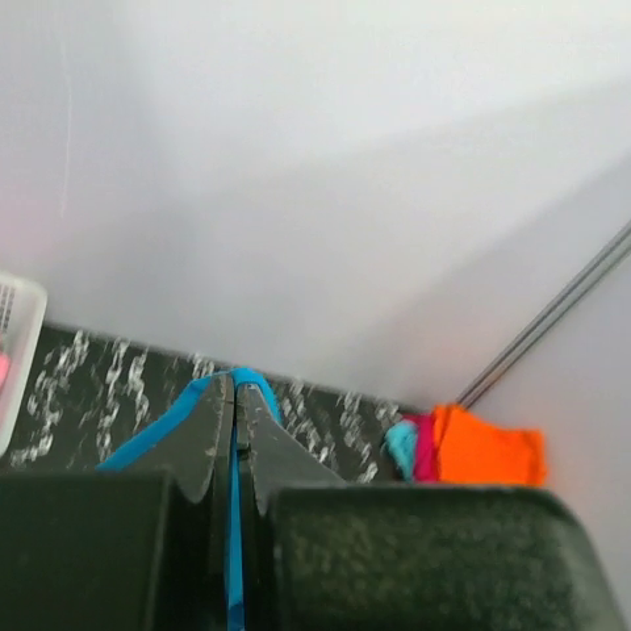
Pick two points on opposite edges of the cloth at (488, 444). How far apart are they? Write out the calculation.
Physical span ≈ 21.6 cm
Endpoints: (436, 443), (543, 447)
Span in pixels = √((543 - 436)² + (447 - 443)²) = 107 px
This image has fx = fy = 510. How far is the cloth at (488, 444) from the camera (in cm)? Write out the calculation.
Distance = focal length · physical span / span in pixels = 510 · 21.6 / 107 = 103.0 cm
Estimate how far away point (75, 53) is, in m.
0.646
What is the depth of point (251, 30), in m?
0.654
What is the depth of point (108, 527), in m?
0.036
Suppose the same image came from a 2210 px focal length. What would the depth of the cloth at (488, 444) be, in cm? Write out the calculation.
Distance = focal length · physical span / span in pixels = 2210 · 21.6 / 107 = 446.1 cm
